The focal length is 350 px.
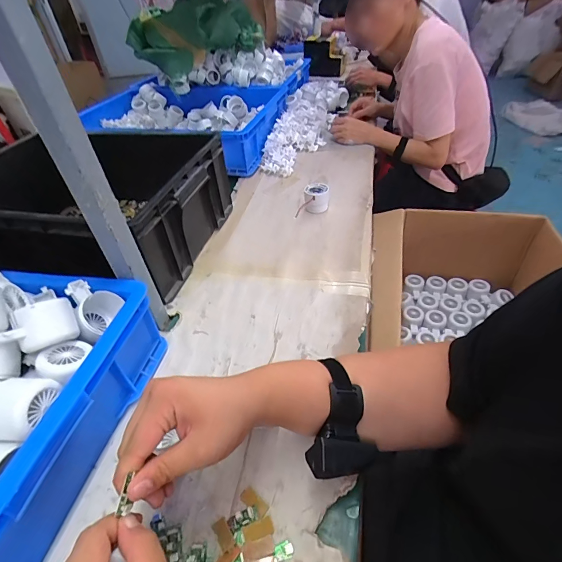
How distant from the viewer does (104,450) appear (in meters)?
0.432

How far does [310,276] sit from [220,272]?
6.57 inches

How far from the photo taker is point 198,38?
1.207m

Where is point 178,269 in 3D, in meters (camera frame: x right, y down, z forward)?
(-0.182, -0.020, 0.638)

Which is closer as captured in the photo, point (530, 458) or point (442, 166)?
point (530, 458)

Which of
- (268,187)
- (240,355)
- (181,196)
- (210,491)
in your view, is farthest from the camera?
(268,187)

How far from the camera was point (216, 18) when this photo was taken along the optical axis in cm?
115.2

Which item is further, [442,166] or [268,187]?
[442,166]

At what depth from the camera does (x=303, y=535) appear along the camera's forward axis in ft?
1.130

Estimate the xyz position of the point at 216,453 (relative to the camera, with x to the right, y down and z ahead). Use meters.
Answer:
(-0.053, 0.142, 0.290)

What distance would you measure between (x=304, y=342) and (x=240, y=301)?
143 mm

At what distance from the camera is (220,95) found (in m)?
1.288

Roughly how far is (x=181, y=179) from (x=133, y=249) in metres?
0.195

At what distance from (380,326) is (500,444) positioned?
0.655m

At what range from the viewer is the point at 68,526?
37.0 cm

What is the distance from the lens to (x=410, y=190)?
1193mm

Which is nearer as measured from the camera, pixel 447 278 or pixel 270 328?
pixel 270 328

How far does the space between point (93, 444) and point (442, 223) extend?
2.963 ft

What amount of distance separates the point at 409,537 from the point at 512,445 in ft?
0.724

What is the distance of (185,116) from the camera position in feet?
4.333

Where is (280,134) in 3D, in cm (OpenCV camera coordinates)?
(-0.1, -45.7, 111.4)

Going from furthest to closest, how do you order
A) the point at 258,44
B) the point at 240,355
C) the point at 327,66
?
the point at 327,66 > the point at 258,44 > the point at 240,355

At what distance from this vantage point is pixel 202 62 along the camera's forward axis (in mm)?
1257
